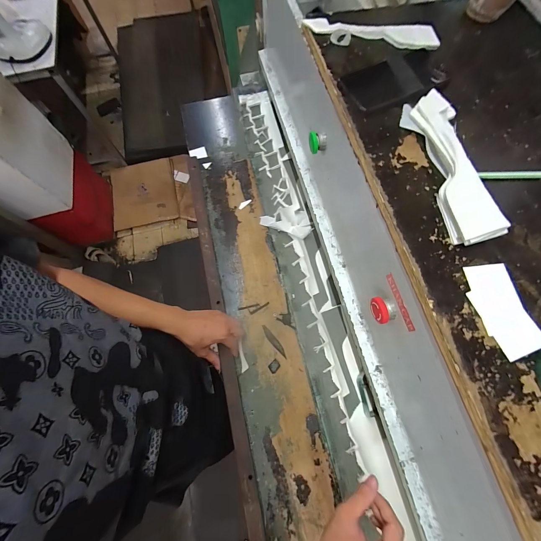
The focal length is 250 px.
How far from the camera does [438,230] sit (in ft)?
0.99

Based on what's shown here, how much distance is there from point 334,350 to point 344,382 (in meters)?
0.07

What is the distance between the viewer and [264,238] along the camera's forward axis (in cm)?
65.0

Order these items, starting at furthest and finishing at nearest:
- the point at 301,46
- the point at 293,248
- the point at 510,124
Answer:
the point at 301,46 → the point at 293,248 → the point at 510,124

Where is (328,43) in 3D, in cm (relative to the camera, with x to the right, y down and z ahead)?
(9.4, -36.6, 40.5)

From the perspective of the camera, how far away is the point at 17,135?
1245 millimetres

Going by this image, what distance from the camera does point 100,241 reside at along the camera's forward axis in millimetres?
1878

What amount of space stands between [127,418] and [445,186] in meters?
0.46

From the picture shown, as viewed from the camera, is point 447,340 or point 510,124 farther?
point 510,124

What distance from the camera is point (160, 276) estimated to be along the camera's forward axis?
1829 millimetres

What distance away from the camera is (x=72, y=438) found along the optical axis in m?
0.22

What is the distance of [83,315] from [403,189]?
413mm

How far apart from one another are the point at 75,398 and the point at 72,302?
0.10 metres

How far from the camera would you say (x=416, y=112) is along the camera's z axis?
1.124 ft

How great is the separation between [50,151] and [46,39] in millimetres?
777

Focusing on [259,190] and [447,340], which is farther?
[259,190]

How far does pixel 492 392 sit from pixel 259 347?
1.312ft

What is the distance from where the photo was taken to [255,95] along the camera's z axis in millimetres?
794

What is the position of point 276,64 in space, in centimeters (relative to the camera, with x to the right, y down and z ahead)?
(2.0, -62.6, 76.6)

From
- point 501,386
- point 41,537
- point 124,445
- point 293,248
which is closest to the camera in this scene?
point 41,537

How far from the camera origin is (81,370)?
25.5cm

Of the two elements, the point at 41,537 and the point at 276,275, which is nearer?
the point at 41,537

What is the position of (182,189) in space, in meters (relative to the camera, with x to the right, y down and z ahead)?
(-0.712, -0.651, 2.035)
